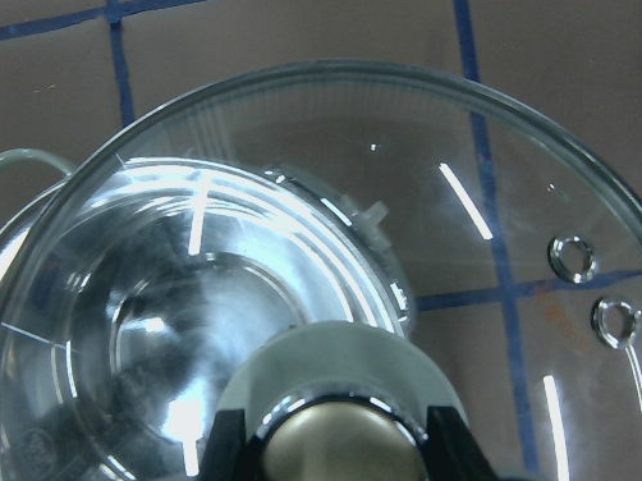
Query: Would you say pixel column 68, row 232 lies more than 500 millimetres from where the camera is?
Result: no
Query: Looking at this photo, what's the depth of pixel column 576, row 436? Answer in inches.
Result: 15.4 inches
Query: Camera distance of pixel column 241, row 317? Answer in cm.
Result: 27.1 centimetres
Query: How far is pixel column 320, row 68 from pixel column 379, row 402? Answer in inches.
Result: 4.6 inches
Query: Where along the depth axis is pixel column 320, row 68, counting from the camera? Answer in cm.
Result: 20.5 centimetres
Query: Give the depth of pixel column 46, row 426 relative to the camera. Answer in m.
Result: 0.216 metres
